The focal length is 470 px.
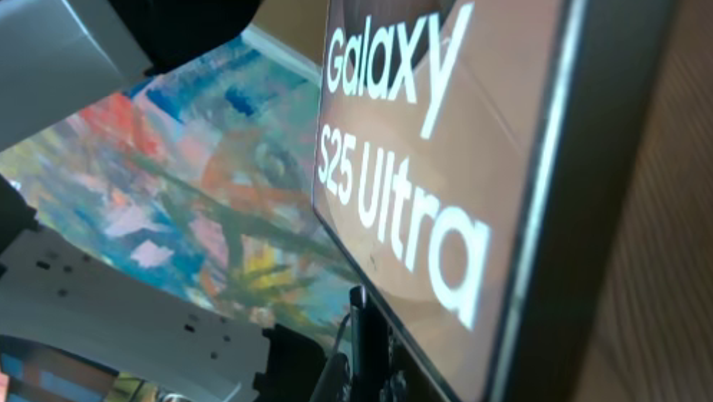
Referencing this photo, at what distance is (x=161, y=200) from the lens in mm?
1151

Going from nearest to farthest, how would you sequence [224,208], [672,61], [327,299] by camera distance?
[672,61] < [224,208] < [327,299]

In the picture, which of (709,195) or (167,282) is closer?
(709,195)

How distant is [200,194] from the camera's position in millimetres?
1120

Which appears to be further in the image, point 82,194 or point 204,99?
point 82,194

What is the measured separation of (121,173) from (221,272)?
0.399 m

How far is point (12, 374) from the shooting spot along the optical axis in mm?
1600

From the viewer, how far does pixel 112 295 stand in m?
0.314

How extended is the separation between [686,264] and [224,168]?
3.002ft

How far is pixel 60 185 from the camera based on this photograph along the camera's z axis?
115.5 cm

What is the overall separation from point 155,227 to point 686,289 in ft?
3.939

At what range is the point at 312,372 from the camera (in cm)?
38.2

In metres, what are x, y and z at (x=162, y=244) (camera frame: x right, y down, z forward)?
(-0.537, 0.122, 1.284)

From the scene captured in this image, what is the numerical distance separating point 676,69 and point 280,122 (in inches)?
27.53

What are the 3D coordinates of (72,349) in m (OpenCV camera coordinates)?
(-0.186, 0.097, 0.299)

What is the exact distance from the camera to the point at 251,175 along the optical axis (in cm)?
104.9

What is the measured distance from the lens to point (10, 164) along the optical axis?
1.121 m
